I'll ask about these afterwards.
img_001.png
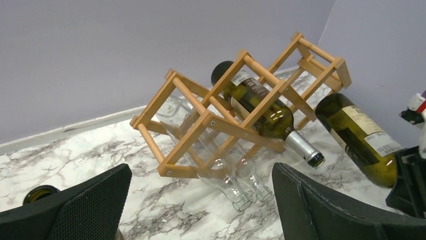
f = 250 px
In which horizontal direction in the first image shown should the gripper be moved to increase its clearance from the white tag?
left

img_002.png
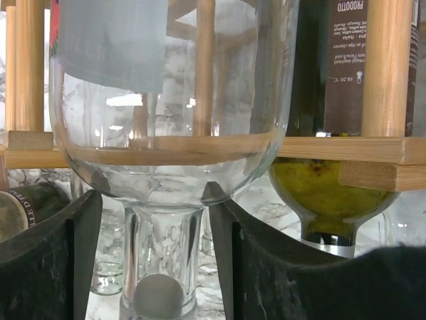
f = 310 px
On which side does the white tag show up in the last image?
left

